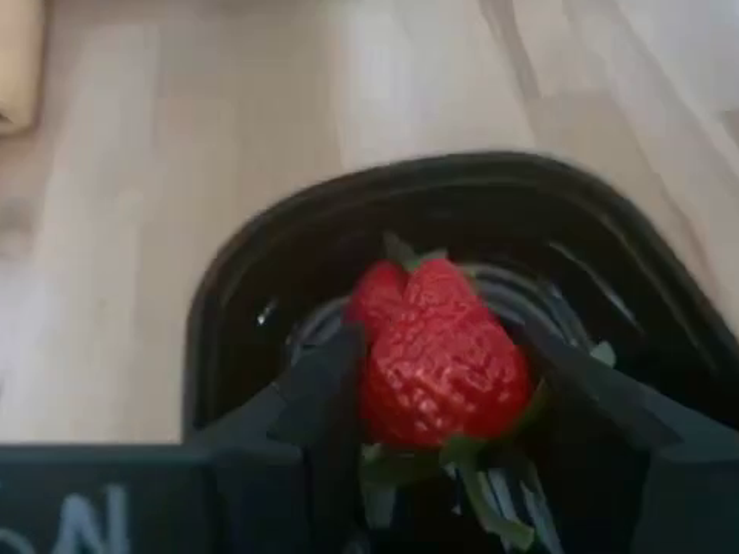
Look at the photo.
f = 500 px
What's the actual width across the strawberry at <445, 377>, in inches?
1.3 in
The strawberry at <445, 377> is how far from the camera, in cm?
8.8 cm
